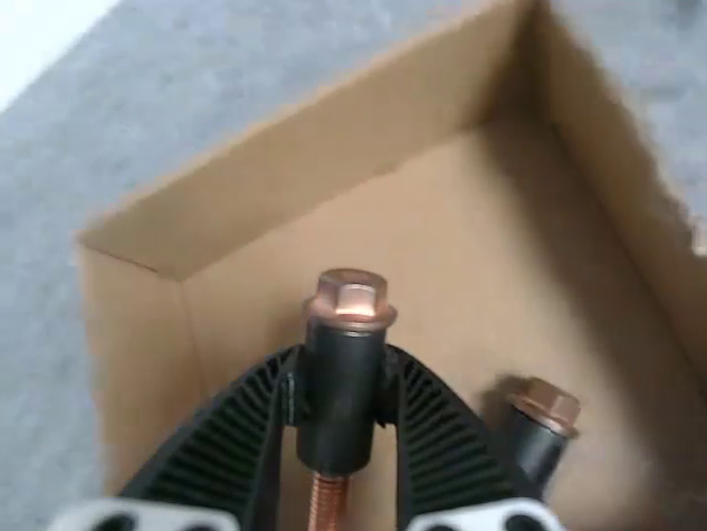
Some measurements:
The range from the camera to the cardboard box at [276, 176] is 6.8 in.
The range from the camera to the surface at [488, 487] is 3.2 in.
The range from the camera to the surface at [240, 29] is 9.6 in.
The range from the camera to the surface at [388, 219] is 7.2 in.
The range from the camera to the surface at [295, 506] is 6.6 in.
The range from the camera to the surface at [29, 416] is 8.8 in.
